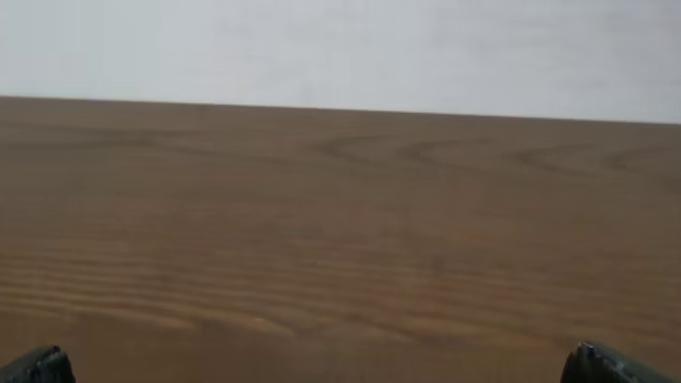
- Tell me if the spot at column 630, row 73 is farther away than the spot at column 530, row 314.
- Yes
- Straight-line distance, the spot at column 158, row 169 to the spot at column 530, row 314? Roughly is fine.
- Approximately 34 cm
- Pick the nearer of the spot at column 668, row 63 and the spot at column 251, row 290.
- The spot at column 251, row 290
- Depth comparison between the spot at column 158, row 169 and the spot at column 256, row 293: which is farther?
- The spot at column 158, row 169
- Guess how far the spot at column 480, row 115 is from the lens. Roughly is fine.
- Approximately 62 cm
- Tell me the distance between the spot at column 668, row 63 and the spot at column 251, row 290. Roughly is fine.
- Approximately 52 cm
